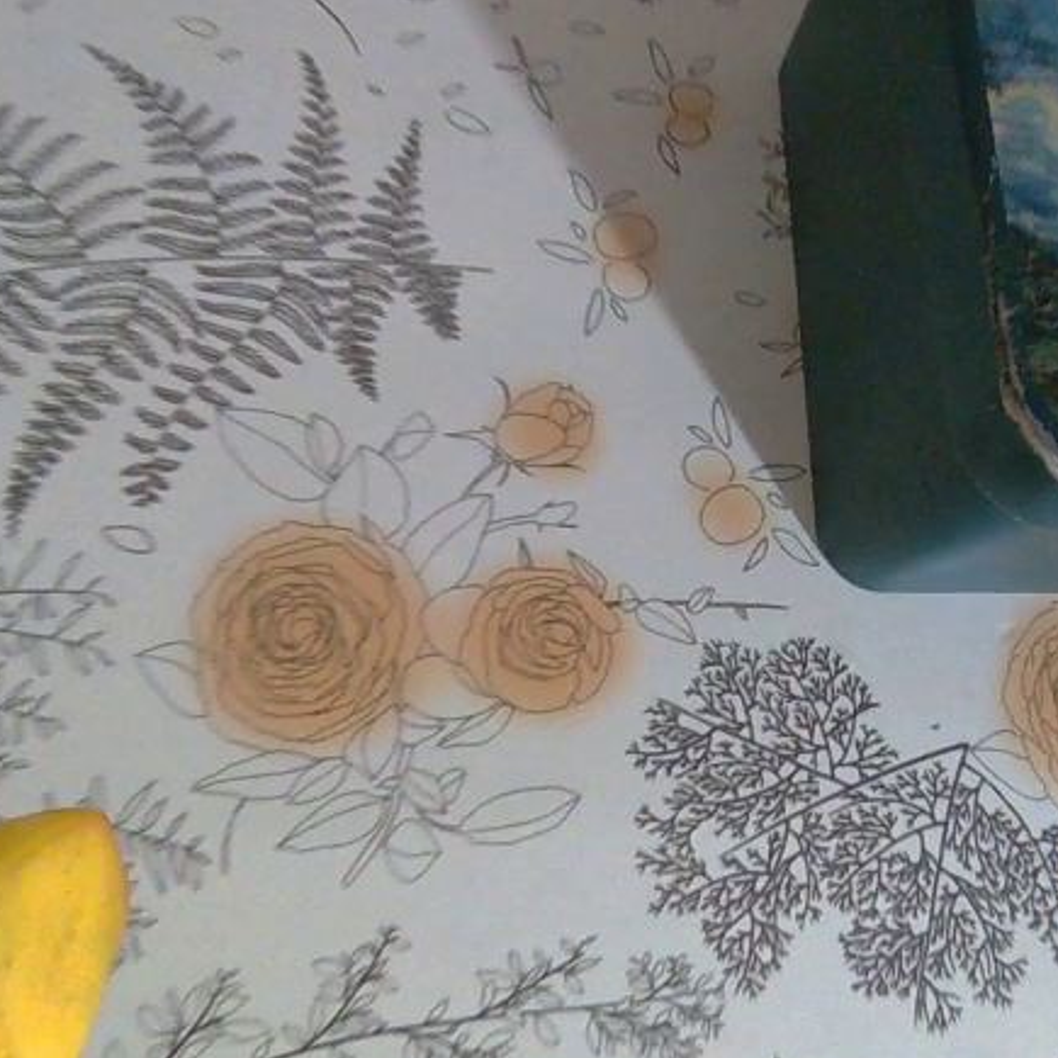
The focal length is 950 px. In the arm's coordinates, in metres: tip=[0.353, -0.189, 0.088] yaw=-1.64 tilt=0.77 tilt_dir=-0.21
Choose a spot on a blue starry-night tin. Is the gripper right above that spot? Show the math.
Blue starry-night tin: pixel (932, 283)
Spot straight below the gripper: (539, 830)
Error right in the image ~ 0.048 m
Error up in the image ~ 0.070 m
Image right, in the arm's axes = (cos(yaw), sin(yaw)) = (cos(-1.64), sin(-1.64)) = (-0.069, -0.998)
Image up, in the arm's axes = (-sin(yaw), cos(yaw)) = (0.998, -0.069)
Move = error right * image right + error up * image up = 0.048 * (-0.069, -0.998) + 0.070 * (0.998, -0.069) = (0.067, -0.053) m
Goal = tip + move = (0.353, -0.189) + (0.067, -0.053) = (0.420, -0.242) m
Distance to move = sqrt(0.067**2 + (-0.053)**2) = 0.085 m
Lined up (within 0.02 m)? 0.085 >= 0.02, so no
